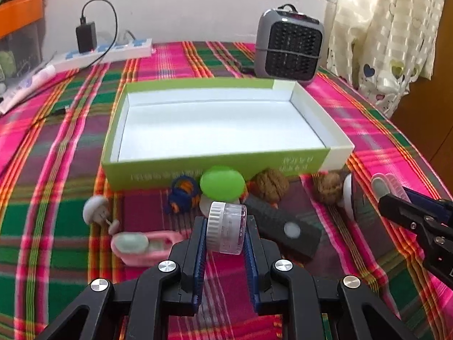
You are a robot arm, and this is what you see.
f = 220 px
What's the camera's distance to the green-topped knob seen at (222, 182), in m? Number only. 0.165
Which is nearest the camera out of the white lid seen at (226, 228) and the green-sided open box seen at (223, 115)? white lid
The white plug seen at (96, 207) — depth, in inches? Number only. 5.7
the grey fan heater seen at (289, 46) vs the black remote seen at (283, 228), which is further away grey fan heater
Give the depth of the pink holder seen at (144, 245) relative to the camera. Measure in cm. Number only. 12.9
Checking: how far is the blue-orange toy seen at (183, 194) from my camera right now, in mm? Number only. 166
